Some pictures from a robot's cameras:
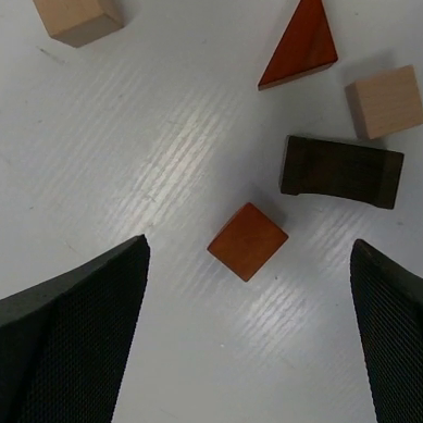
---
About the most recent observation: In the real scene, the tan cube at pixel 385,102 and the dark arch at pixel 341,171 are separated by 44 millimetres, point to point.
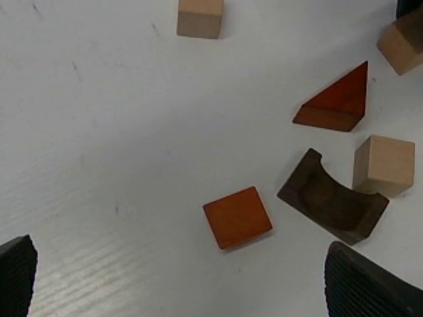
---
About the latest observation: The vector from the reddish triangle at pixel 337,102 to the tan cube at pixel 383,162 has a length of 49 millimetres.
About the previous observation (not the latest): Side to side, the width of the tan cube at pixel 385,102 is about 36 millimetres.
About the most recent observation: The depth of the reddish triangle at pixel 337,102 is 343 millimetres.
